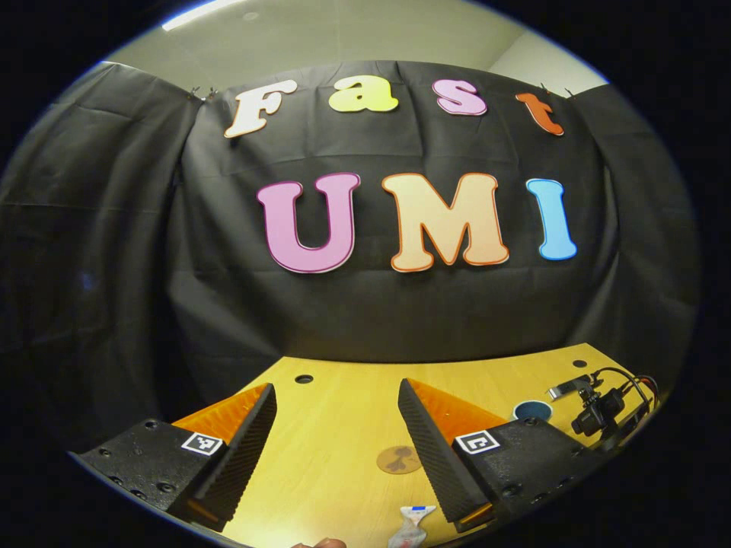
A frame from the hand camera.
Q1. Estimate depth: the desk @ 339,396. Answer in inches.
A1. 20.3

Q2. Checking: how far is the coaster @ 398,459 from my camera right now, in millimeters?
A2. 294

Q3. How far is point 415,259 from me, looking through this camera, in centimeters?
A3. 64.6

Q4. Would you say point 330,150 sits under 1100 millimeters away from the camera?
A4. Yes.

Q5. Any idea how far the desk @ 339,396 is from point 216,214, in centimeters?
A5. 70.4

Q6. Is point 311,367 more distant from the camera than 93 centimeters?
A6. No.

